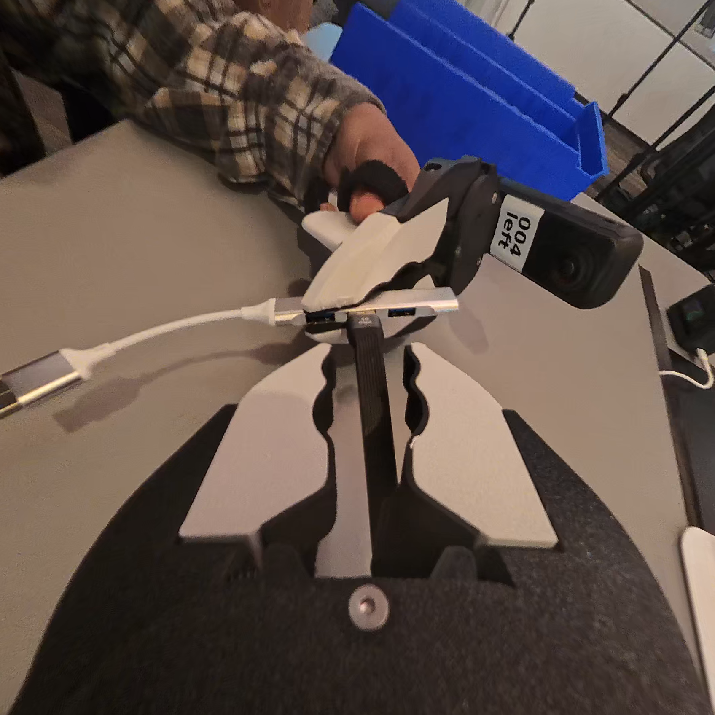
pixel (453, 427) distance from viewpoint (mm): 86
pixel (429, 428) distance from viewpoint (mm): 85
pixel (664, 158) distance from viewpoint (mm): 1968
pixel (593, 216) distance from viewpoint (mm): 180
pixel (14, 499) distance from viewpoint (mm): 155
